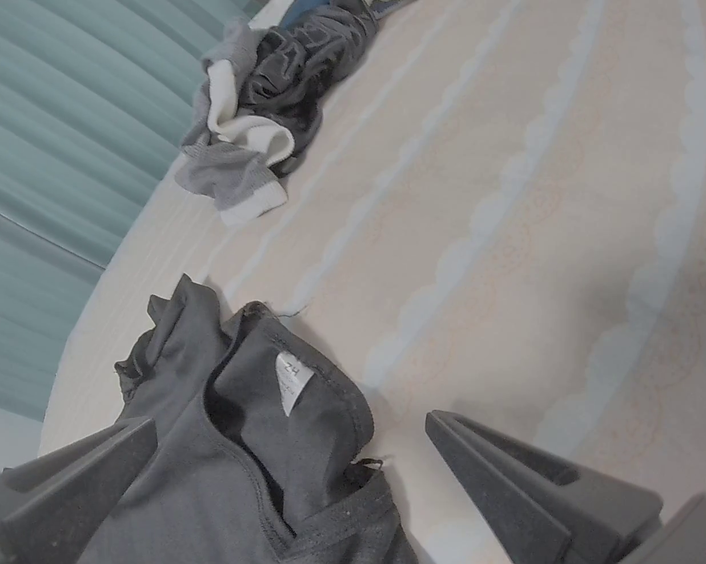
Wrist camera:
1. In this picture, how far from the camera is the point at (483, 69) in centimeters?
18.3 cm
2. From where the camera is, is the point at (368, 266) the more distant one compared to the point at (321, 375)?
yes
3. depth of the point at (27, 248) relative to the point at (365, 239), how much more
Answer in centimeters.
74.6 cm
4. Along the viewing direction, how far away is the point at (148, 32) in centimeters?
85.3 cm
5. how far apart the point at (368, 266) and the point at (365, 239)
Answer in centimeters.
2.0 cm
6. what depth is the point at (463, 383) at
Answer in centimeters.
11.7 cm
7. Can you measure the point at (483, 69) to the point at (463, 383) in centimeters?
20.8 cm
